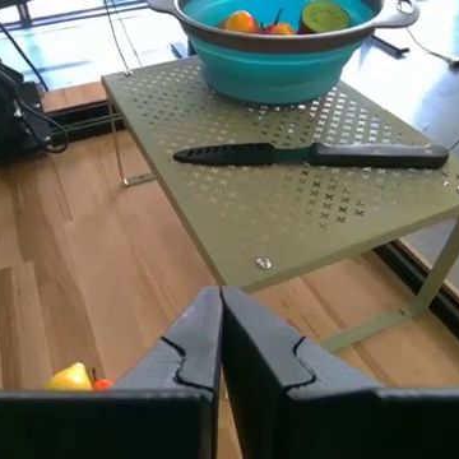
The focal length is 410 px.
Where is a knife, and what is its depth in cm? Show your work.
Pixel: (374, 154)
Endpoints: (175, 153), (448, 156)
Size in pixels = sqrt((448 - 175)^2 + (156 - 153)^2) = 273 px
Real size ≈ 21.5 cm
Depth = focal length * real size / size in pixels = 410 * 21.5 / 273 = 32.3 cm
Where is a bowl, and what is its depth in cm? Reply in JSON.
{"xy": [267, 69], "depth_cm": 34.6}
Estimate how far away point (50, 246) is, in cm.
48.4
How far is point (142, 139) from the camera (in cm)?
36.8
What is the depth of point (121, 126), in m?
0.660
